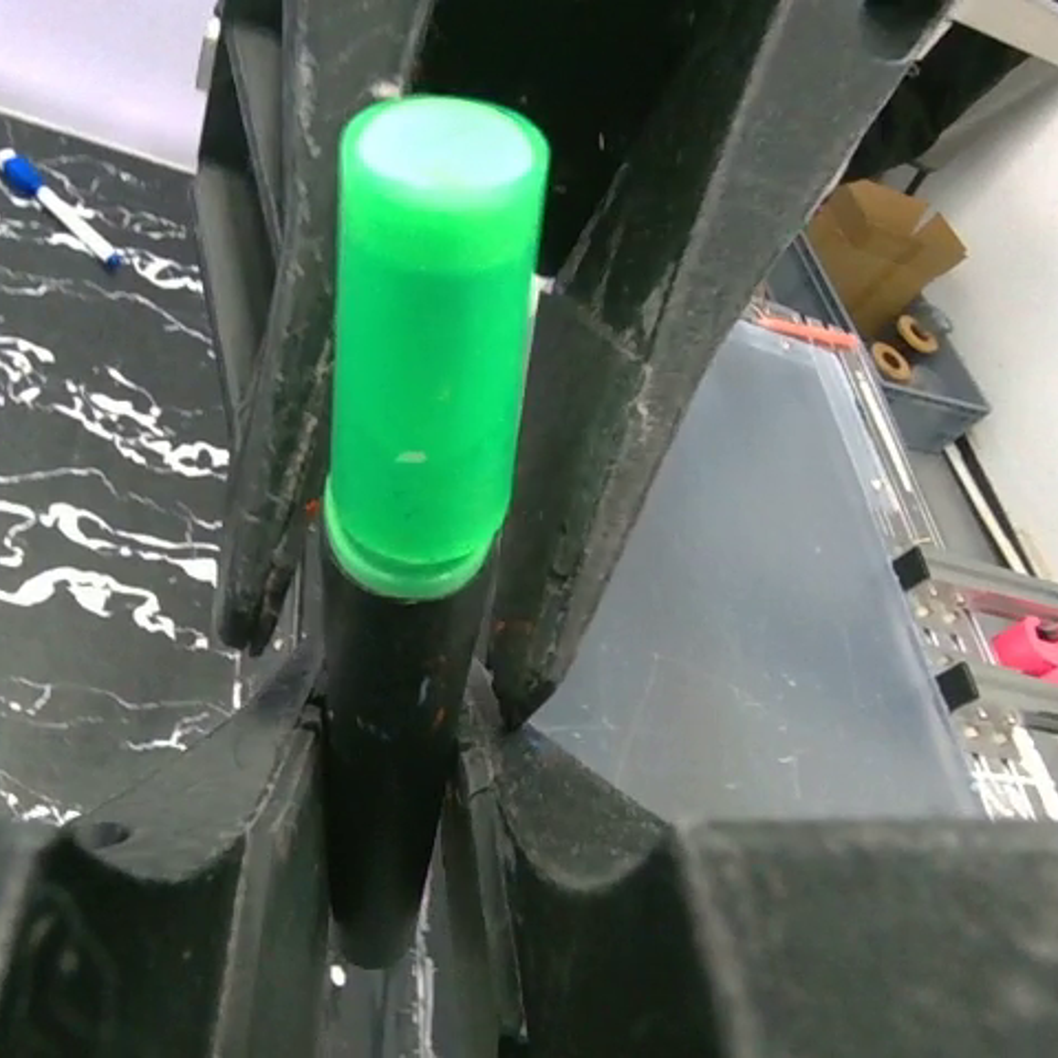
1. how long the green cap near (439, 155) in real life
I need it in inches. Digits only.
1.6
2. If I'm looking through this camera, how far away is the green cap near (439, 155) in inches? Digits only.
2.5
3. Give me the width of the green cap near (439, 155), please. I need it in inches. Digits only.
0.6
